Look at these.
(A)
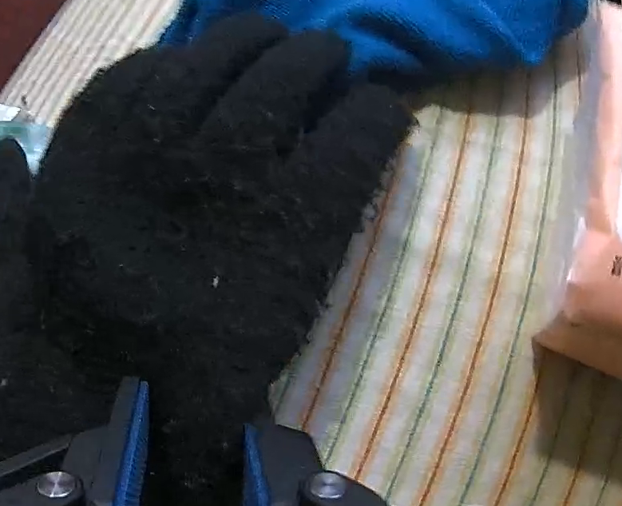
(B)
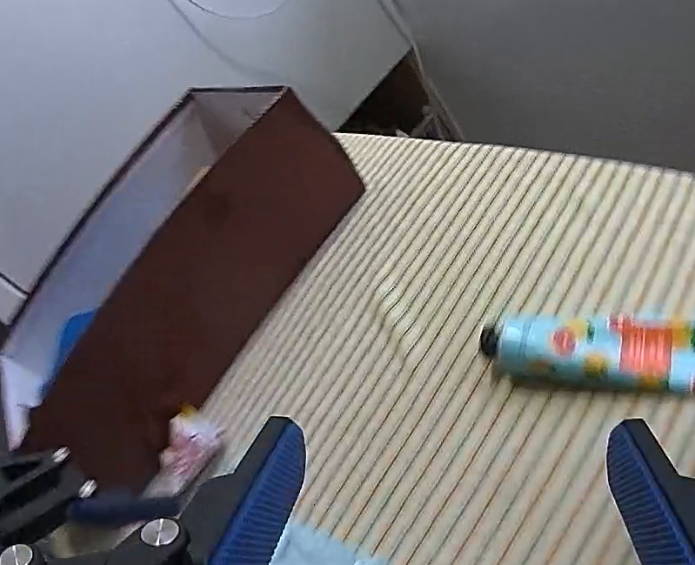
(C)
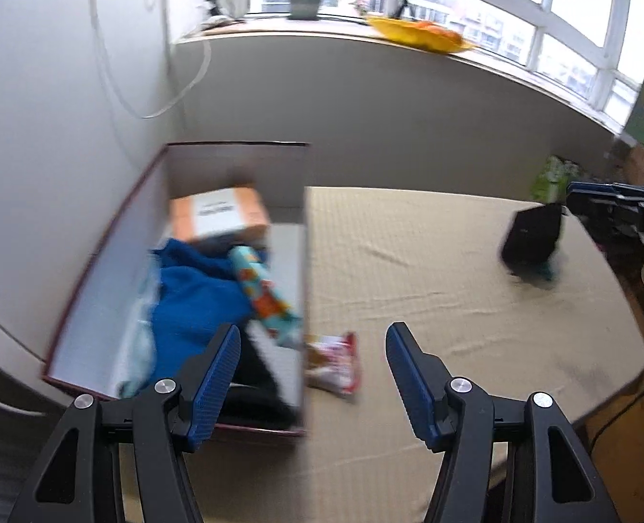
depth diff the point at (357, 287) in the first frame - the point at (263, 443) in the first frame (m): 0.042
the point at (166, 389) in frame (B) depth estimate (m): 0.327
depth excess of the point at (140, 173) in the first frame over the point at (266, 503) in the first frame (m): 0.037
